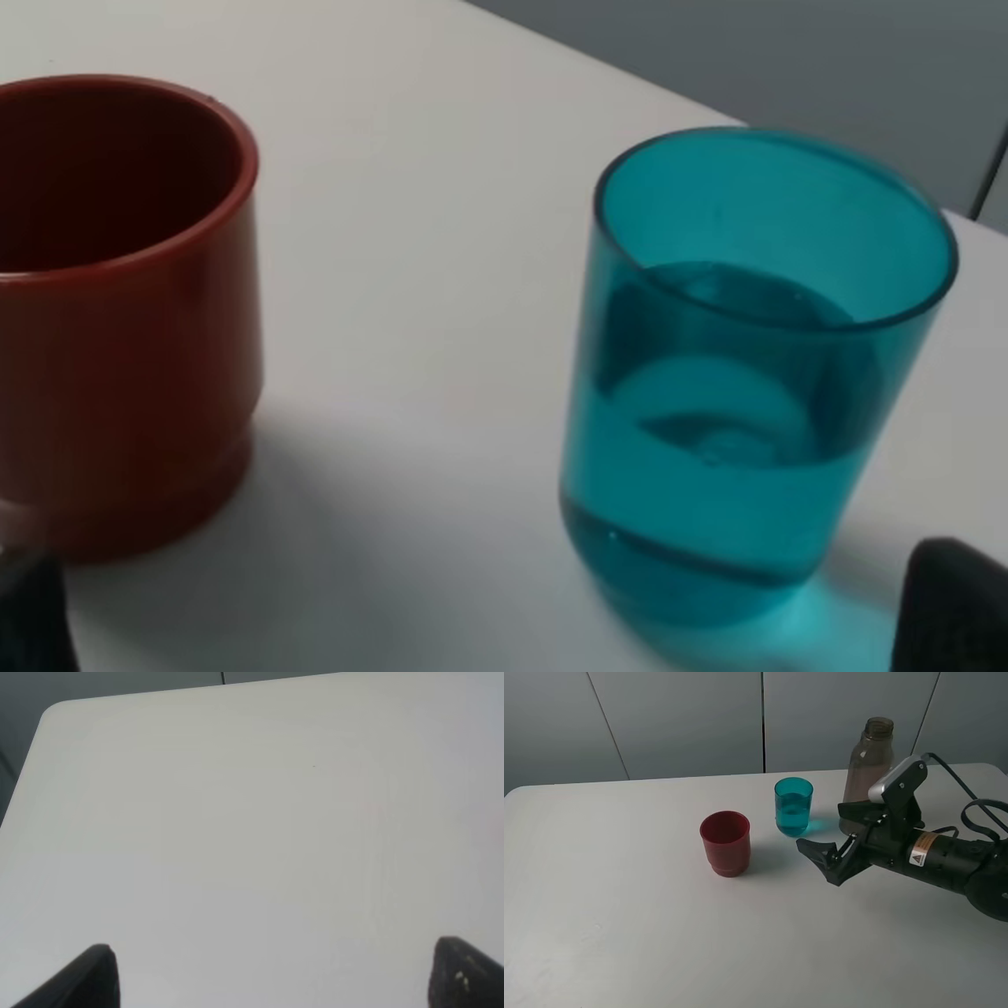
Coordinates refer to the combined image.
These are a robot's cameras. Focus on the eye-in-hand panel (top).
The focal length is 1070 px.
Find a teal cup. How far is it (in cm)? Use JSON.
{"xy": [756, 372], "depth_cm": 20.3}
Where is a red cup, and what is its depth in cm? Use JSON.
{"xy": [71, 309], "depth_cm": 19.8}
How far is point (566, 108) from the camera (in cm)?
45.2
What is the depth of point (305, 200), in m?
0.392
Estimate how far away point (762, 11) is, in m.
0.568
